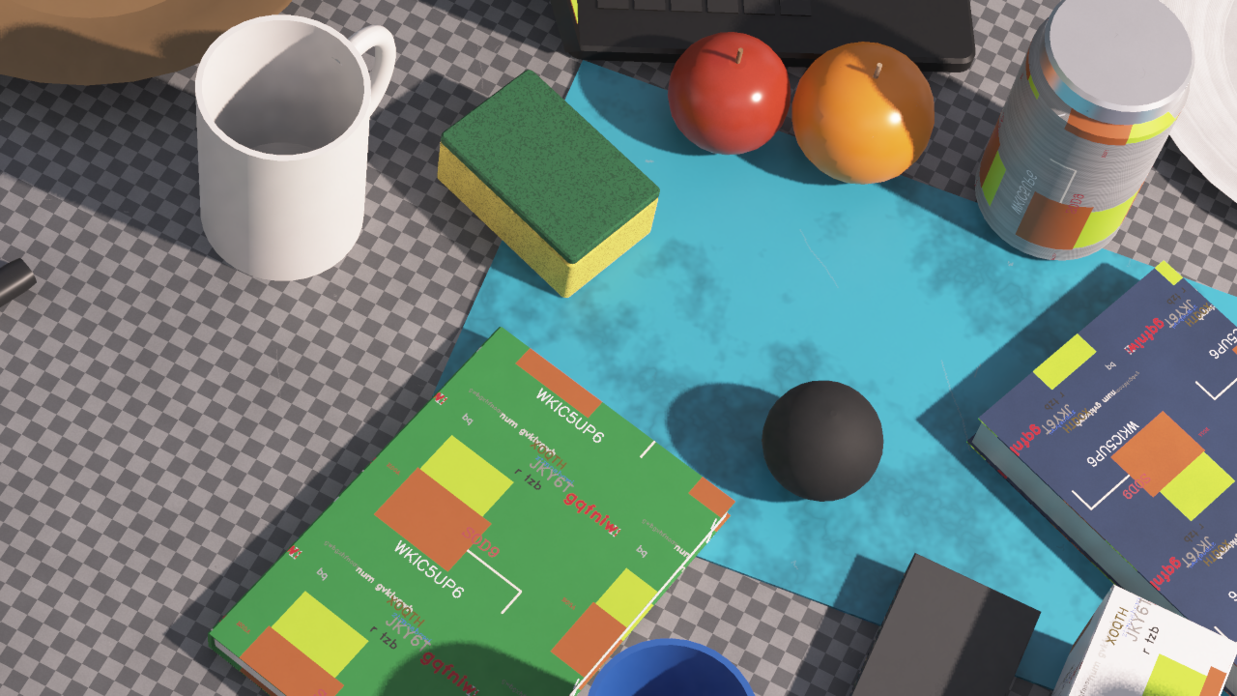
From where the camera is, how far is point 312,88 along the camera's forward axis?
4.319ft

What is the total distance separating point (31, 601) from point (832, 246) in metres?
0.427

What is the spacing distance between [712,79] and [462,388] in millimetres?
199

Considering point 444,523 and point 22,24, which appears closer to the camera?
point 444,523

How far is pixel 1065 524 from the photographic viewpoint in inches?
51.38

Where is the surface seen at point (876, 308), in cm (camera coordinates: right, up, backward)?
(12.7, 1.9, -135.8)

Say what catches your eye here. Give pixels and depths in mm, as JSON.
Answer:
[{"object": "jar", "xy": [1083, 125], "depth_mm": 1276}, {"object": "sponge", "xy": [547, 183], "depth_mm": 1324}]

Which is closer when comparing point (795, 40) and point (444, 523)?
point (444, 523)

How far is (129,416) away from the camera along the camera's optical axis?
1.287 metres

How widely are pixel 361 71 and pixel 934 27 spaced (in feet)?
1.084

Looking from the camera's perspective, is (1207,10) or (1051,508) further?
(1207,10)

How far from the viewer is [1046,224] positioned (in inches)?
53.12

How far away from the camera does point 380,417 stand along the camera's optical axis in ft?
4.269

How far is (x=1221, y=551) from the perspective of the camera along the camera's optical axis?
4.219 ft

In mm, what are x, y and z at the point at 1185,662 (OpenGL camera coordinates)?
(248, -138, -1207)

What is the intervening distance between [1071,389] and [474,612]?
0.308 meters

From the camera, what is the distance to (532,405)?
129.2 cm

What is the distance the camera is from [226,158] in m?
1.247
